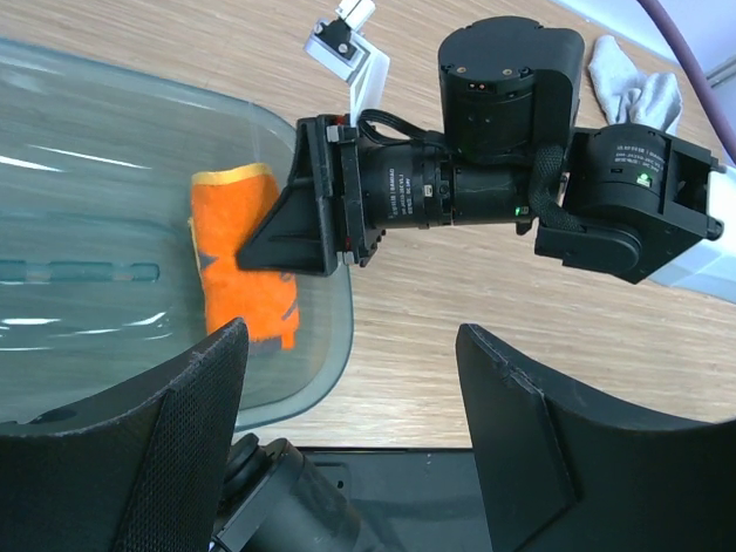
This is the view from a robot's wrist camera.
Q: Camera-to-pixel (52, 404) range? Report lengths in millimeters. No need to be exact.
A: 325
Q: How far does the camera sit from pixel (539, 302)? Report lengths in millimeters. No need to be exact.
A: 553
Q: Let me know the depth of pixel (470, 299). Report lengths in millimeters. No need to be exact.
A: 510
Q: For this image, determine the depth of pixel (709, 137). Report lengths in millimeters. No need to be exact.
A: 869
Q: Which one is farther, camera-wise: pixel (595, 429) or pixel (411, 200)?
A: pixel (411, 200)
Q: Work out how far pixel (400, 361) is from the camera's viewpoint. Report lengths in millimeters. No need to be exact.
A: 452
